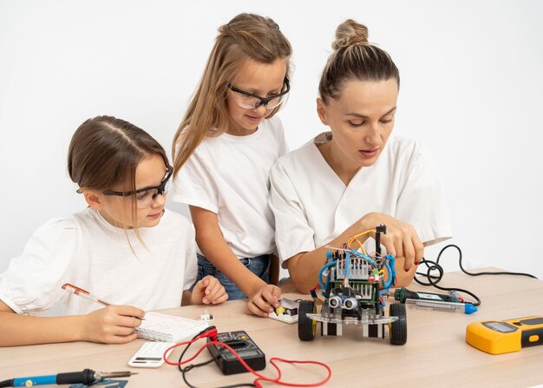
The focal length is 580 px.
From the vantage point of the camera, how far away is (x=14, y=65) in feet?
7.02

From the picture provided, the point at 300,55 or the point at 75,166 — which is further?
the point at 300,55

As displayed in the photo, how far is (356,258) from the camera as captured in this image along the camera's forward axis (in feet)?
4.06

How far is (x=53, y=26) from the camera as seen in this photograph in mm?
2182

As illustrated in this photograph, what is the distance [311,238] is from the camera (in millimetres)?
1687

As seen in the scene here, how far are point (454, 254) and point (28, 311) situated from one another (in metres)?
2.37

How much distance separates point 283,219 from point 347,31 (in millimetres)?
591

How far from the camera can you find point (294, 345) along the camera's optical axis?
3.97ft

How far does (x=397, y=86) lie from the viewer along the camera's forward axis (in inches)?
64.3

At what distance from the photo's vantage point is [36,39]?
85.3 inches

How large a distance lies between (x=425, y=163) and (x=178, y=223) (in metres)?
0.76

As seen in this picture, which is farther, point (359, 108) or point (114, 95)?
point (114, 95)

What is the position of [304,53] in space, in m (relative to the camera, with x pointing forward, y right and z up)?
(2.65, 0.15, 0.65)

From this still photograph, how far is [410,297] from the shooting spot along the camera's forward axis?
145cm

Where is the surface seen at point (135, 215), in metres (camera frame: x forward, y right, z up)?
(1.50, -0.35, -0.06)

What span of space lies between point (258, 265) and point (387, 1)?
159 cm

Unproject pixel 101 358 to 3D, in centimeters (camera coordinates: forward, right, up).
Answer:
(116, -34, -33)

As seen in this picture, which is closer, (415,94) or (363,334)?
(363,334)

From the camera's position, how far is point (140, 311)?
4.26 ft

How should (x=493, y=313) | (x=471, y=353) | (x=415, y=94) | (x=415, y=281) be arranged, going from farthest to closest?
(x=415, y=94)
(x=415, y=281)
(x=493, y=313)
(x=471, y=353)

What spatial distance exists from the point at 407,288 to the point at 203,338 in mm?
670

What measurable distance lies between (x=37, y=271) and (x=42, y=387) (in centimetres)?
39

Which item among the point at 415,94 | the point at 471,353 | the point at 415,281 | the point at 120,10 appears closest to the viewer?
the point at 471,353
